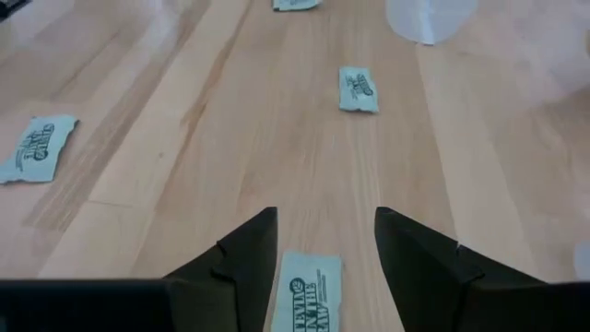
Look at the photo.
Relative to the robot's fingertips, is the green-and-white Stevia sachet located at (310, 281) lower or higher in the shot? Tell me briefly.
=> The green-and-white Stevia sachet located at (310, 281) is lower in the shot.
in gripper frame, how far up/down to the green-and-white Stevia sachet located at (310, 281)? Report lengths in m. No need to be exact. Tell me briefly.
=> It's 0.06 metres down.
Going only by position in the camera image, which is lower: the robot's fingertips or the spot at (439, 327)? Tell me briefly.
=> The spot at (439, 327) is lower in the camera image.
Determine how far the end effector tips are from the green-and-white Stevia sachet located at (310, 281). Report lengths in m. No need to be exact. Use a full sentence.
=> The green-and-white Stevia sachet located at (310, 281) is located 0.08 metres from the end effector's fingertips.
